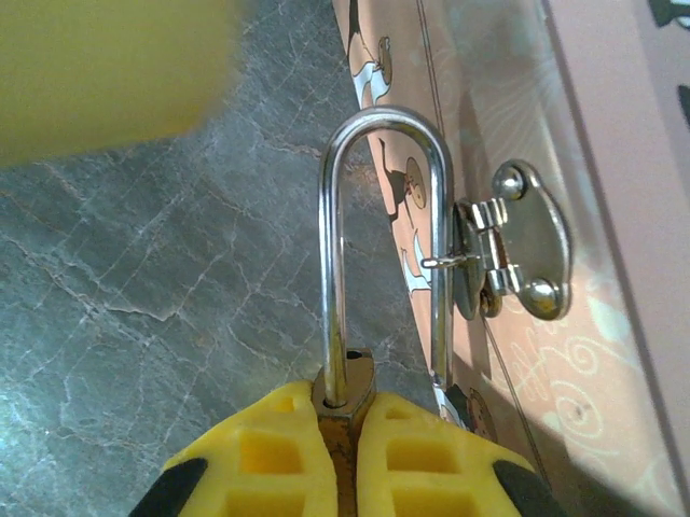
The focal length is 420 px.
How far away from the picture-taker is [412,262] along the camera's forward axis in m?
0.122

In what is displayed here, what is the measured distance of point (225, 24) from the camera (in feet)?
0.436

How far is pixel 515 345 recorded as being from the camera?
7.2cm

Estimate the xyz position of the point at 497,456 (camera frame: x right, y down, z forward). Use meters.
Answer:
(0.023, 0.031, 0.065)

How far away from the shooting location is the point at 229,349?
12.3 cm

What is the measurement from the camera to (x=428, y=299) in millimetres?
117

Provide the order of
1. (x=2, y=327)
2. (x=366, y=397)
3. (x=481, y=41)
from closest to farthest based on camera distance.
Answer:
(x=481, y=41) → (x=366, y=397) → (x=2, y=327)

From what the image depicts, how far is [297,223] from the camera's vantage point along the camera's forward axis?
13.0cm

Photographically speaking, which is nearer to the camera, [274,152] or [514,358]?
[514,358]

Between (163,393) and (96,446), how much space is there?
0.071 feet

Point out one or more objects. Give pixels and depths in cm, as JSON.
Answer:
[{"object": "brass padlock", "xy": [352, 389], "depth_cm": 8.5}, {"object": "clasp", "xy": [520, 241], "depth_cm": 6.1}]

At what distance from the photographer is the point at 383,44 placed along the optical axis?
4.00 inches

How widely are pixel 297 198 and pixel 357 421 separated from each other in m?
0.074

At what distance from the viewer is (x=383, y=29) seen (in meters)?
0.099

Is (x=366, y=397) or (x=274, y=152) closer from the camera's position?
(x=366, y=397)

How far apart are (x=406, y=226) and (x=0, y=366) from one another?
0.117 metres

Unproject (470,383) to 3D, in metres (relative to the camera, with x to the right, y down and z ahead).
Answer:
(0.028, 0.029, 0.096)

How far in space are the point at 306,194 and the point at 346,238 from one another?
0.061 feet
